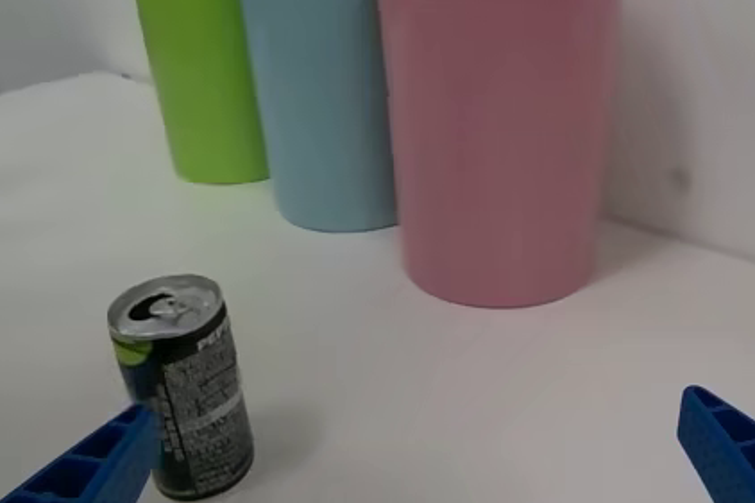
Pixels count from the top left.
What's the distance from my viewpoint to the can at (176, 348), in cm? 31 cm.
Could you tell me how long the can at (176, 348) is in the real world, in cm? 11 cm.
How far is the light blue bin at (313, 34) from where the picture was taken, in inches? 21 in.
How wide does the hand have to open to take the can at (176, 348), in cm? 5 cm.
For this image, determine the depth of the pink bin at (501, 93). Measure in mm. 421 mm.
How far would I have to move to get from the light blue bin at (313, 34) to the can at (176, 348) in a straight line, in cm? 29 cm.
